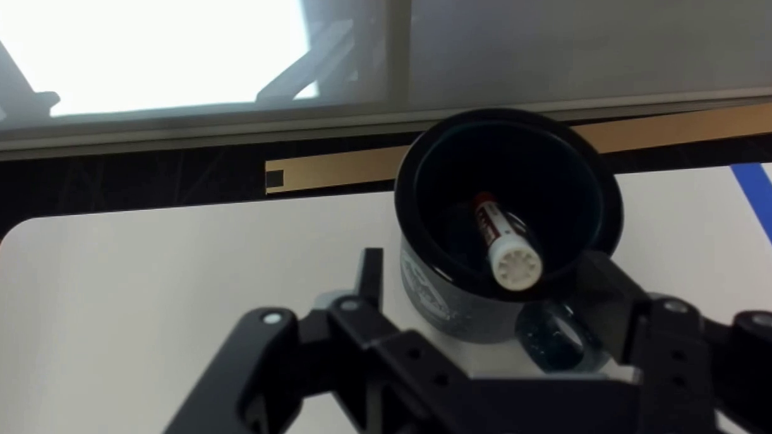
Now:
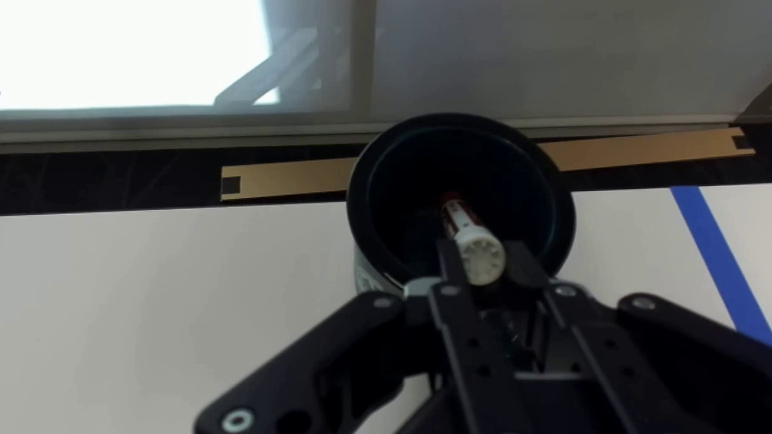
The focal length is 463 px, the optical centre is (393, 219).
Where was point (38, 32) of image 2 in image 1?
[93, 40]
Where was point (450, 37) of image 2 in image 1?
[487, 21]
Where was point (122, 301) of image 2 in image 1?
[202, 290]
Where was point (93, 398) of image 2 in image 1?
[182, 379]
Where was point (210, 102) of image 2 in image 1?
[252, 99]
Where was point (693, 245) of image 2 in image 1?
[756, 225]
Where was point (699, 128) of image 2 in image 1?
[752, 102]
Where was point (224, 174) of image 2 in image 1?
[268, 168]
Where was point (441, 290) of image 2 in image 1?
on the gripper
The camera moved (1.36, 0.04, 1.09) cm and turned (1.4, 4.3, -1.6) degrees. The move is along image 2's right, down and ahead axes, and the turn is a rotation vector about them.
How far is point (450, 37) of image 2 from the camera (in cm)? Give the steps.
Same point in image 1: (487, 21)
Lens distortion: small
Corrected for the turn = (487, 21) rotated by (-1.4, -4.3, 1.6) degrees = (456, 39)
Shift in x = 456 − 450 = 6 px, too small to triangulate
Estimated depth ≈ 107.0 cm
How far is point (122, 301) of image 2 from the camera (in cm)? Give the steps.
Same point in image 1: (202, 290)
Lens distortion: small
Corrected for the turn = (202, 290) rotated by (-1.4, -4.3, 1.6) degrees = (157, 298)
Shift in x = 157 − 122 = 35 px
Pixels from centre = 157 − 393 = -236 px
Depth = (focal length × move right − pixels from centre × move ahead) / shift = (463 × 1.36 − (-236) × 1.09) / 35 = (629.68 − (-257.24)) / 35 = 886.92 / 35 = 25.3 cm
